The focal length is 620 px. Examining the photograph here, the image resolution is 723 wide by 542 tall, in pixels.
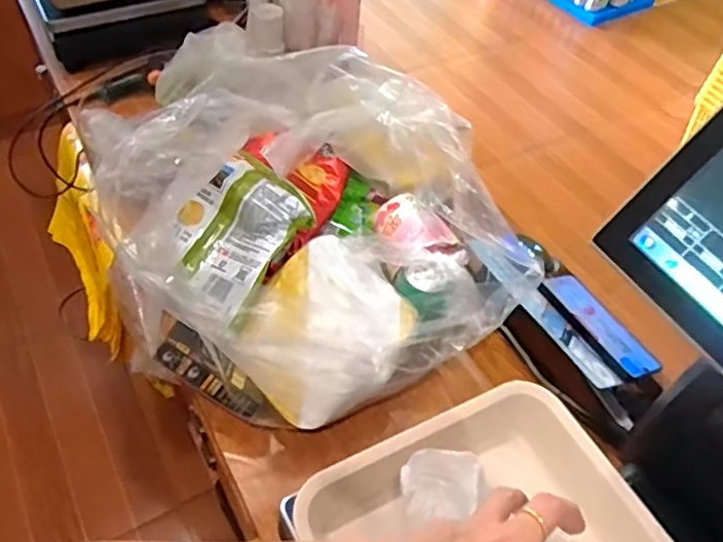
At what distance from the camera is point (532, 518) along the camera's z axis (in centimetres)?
32.7

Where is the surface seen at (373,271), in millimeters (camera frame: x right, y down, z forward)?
(12, 1, 670)

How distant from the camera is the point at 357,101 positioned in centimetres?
74.9

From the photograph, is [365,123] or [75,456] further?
[75,456]

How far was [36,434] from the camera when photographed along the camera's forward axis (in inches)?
55.25

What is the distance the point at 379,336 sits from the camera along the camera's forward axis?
25.12 inches

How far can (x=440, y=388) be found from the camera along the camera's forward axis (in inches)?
29.01

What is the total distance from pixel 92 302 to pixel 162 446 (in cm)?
50.3

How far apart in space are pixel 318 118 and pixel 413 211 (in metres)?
0.157

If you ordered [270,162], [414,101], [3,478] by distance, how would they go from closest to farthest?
[270,162]
[414,101]
[3,478]

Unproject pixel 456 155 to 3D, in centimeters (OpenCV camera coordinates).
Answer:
(11.0, -13.5, 72.8)

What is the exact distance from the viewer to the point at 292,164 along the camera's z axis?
2.341 ft

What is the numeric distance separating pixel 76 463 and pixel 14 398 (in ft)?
0.702

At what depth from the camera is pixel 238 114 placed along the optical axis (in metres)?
0.645

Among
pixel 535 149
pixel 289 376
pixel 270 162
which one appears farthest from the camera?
pixel 535 149

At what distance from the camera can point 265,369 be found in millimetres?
608

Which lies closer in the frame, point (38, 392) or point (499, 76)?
point (38, 392)

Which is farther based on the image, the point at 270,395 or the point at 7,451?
the point at 7,451

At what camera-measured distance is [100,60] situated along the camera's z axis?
1060 millimetres

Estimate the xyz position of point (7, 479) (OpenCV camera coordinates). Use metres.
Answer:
(-0.802, 0.474, 1.352)

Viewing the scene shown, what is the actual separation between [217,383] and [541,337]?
35.9 cm

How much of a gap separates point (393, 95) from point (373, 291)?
261 millimetres

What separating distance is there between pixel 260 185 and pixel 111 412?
1.009 metres
